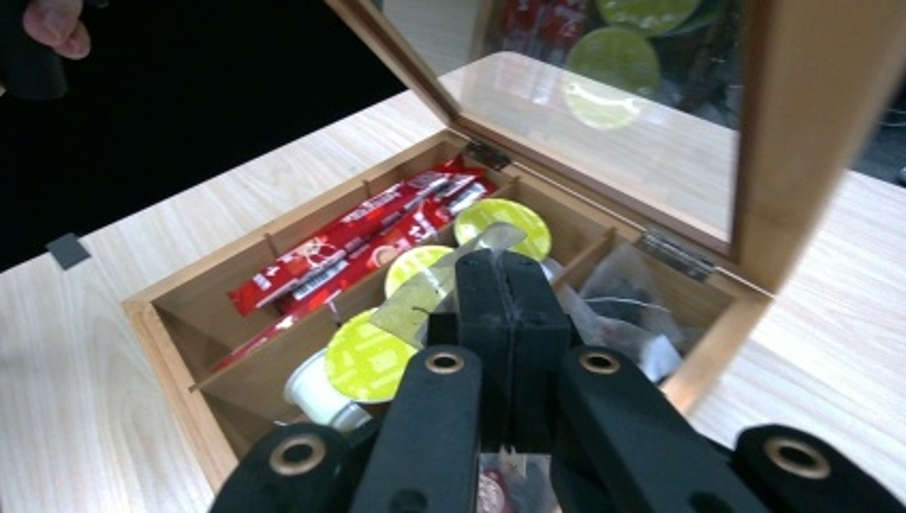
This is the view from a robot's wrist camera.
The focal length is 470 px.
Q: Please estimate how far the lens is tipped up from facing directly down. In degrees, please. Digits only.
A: 44
